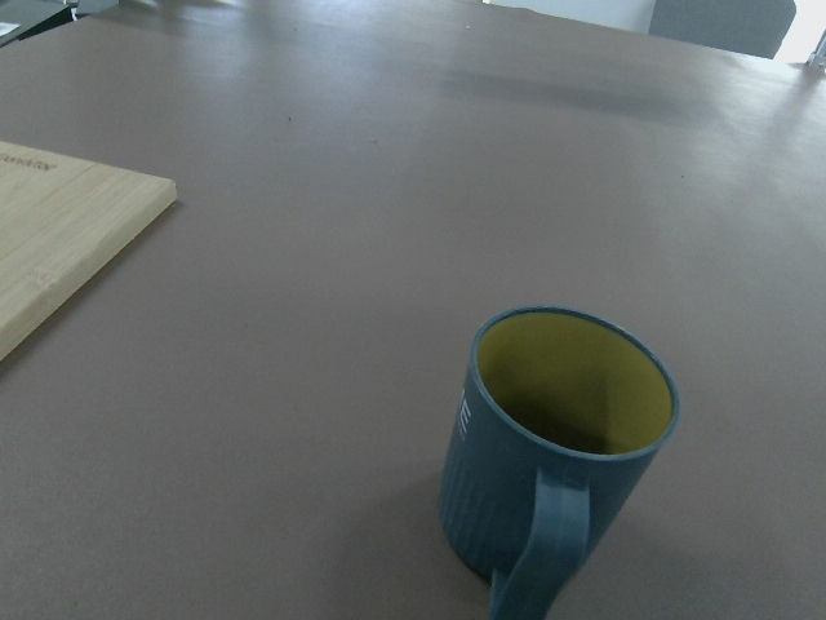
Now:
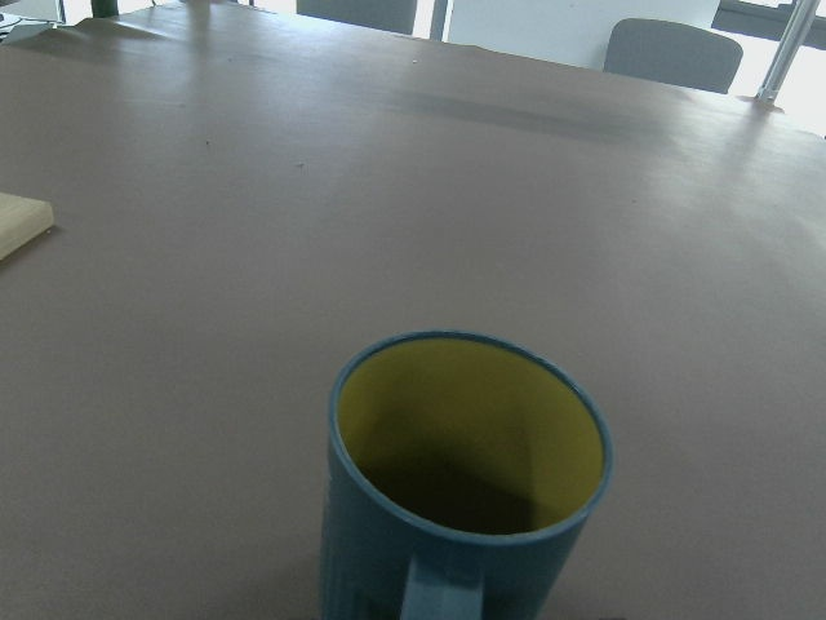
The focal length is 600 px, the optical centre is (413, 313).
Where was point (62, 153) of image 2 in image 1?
[166, 129]
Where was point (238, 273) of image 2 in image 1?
[336, 244]
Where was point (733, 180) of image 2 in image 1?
[779, 154]
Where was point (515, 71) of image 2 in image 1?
[565, 37]
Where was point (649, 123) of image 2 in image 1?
[698, 93]
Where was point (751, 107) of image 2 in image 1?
[801, 75]
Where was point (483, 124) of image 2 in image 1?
[538, 96]
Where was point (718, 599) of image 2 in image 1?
[748, 524]
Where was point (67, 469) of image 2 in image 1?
[233, 406]
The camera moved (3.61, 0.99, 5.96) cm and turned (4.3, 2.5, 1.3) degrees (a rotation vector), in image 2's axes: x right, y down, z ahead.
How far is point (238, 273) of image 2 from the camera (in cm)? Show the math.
Same point in image 1: (336, 244)
Lens distortion: small
Corrected for the turn = (336, 244) rotated by (-4.3, -2.5, -1.3) degrees = (309, 291)
Parallax in x = 309 − 238 = 71 px
Pixels from centre = 309 − 413 = -104 px
Depth = (focal length × move right − pixels from centre × move ahead) / parallax = (600 × 3.61 − (-104) × 5.96) / 71 = (2166 − (-619.84)) / 71 = 2785.84 / 71 = 39.2 cm
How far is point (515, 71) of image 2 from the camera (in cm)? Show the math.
Same point in image 1: (565, 37)
Lens distortion: small
Corrected for the turn = (565, 37) rotated by (-4.3, -2.5, -1.3) degrees = (528, 89)
Parallax in y = 89 − 71 = 18 px
Pixels from centre = 89 − 313 = -224 px
Depth = (focal length × move down − pixels from centre × move ahead) / parallax = (600 × 0.99 − (-224) × 5.96) / 18 = (594 − (-1335.04)) / 18 = 1929.04 / 18 = 107.2 cm
